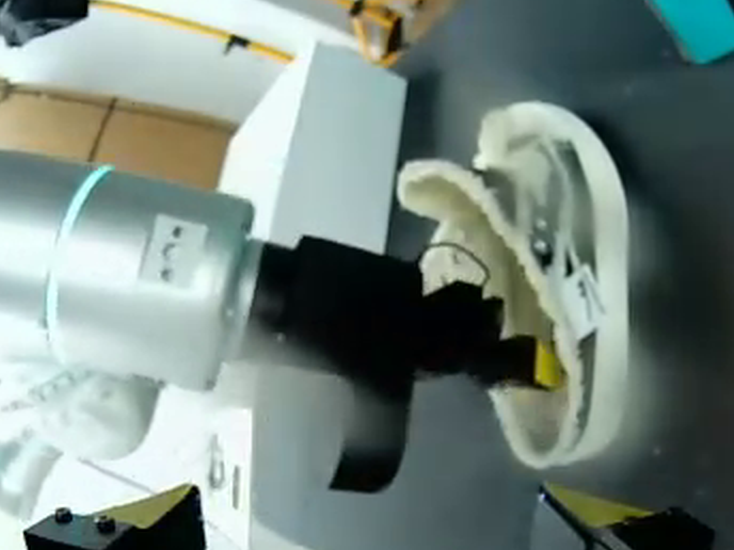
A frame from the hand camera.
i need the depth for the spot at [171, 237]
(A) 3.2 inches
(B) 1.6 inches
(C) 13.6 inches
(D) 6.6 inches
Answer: D
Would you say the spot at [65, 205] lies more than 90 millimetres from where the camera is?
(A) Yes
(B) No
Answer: A
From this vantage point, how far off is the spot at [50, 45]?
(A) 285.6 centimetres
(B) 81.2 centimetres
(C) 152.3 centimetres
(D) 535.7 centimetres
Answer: C
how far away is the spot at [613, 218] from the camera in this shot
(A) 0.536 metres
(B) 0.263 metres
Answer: B
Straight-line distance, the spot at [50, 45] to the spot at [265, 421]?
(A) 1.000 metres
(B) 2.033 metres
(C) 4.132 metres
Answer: B
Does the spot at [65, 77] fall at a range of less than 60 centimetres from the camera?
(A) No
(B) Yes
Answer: A
